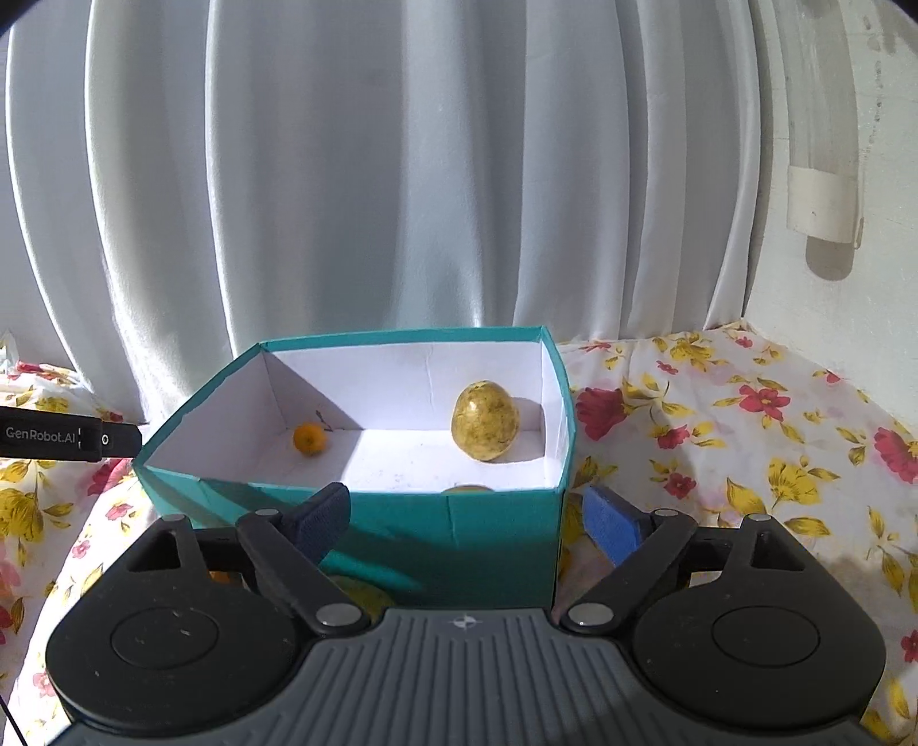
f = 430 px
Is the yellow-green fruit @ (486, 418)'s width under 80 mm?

yep

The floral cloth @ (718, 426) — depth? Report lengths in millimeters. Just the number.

375

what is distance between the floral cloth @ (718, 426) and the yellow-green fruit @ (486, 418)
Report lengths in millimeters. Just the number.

242

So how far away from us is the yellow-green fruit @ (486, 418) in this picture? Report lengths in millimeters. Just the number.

335

